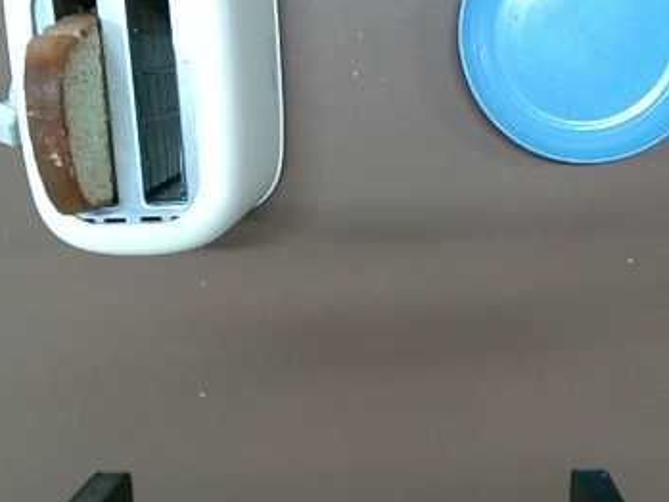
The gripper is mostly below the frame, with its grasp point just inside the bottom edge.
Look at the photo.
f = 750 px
What advance is still needed to bring the fingertips level with the slice at pixel <64, 58>, in inches?
Answer: The slice at pixel <64, 58> lies ahead of the gripper tips, along the gripper axis, by 8.8 inches.
How far to the side of the end effector does the slice at pixel <64, 58> lie, in inches?
Answer: The lateral shift required before the jaws line up with the slice at pixel <64, 58> is 6.4 inches left.
Which vertical adjustment, up or down in the camera picture, aims the jaws straight at the slice at pixel <64, 58>?
Answer: To point right at the slice at pixel <64, 58>, the image-frame shift for the gripper is up.
